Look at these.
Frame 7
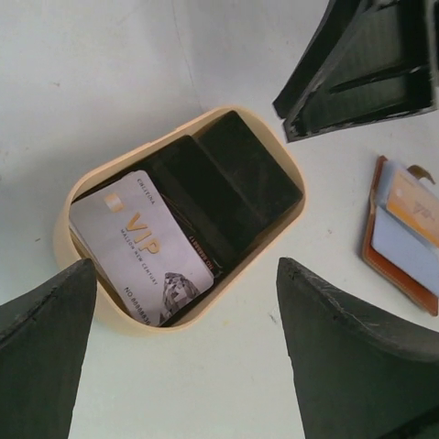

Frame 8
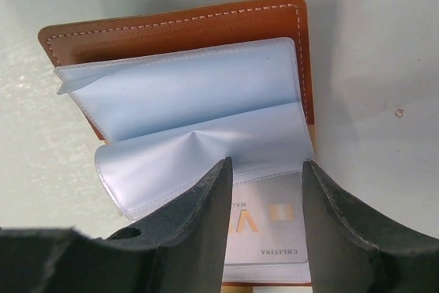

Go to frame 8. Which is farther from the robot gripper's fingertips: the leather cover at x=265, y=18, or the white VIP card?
leather cover
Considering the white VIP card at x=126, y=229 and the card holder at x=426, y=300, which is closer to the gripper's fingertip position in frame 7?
white VIP card
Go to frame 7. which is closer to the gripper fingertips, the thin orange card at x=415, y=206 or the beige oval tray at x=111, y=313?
beige oval tray
